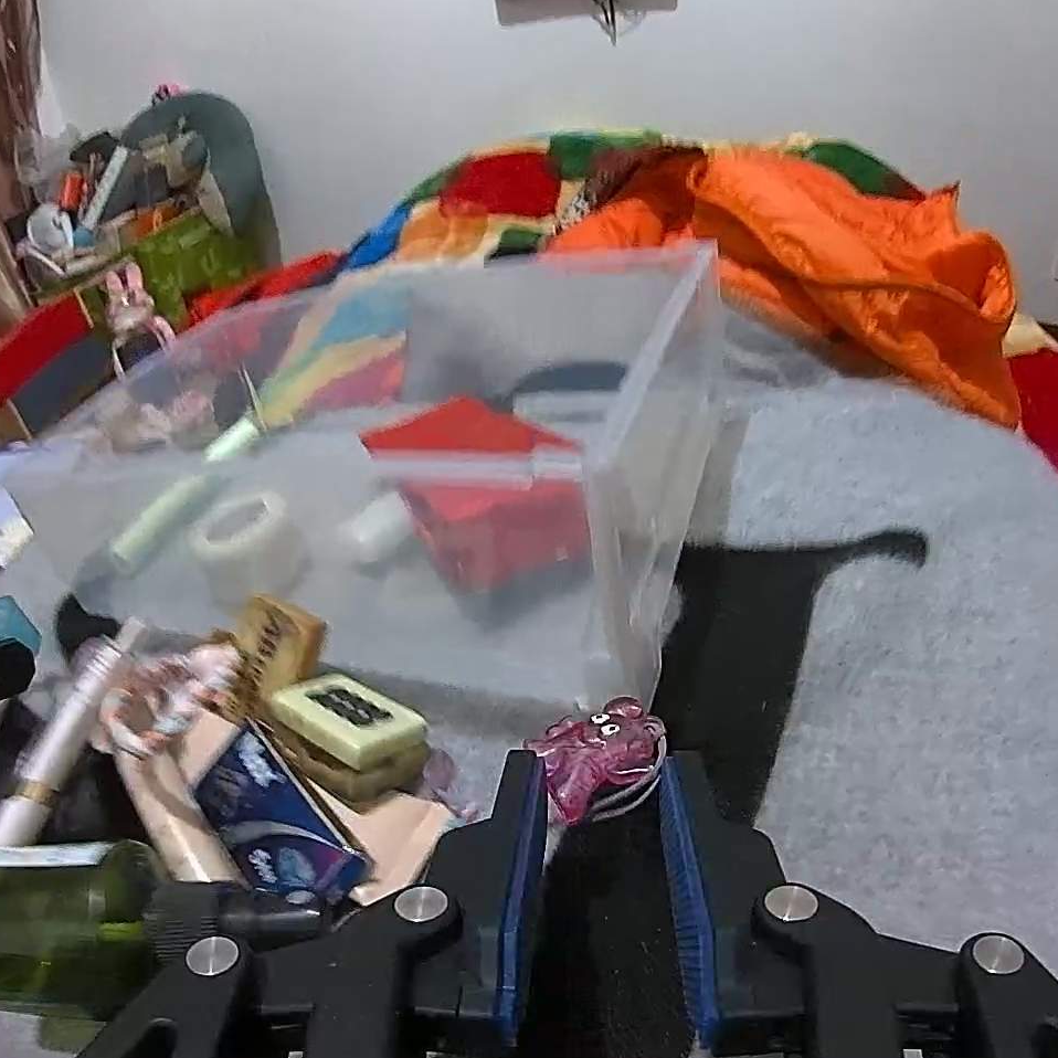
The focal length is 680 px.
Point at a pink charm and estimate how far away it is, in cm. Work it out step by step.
Location: (600, 749)
Opposite edges: (587, 717), (621, 812)
Size in pixels = √((621 - 587)² + (812 - 717)²) = 101 px
Real size ≈ 2.0 cm
Depth = focal length · real size / size in pixels = 680 · 2.0 / 101 = 13.5 cm
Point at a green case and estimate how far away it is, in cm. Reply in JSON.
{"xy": [349, 719], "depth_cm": 15.4}
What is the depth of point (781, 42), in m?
1.127
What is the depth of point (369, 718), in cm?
15.6
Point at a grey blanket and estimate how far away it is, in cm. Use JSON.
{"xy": [940, 647], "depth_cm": 17.2}
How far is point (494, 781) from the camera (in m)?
0.162
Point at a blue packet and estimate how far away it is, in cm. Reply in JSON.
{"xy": [277, 813], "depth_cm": 13.8}
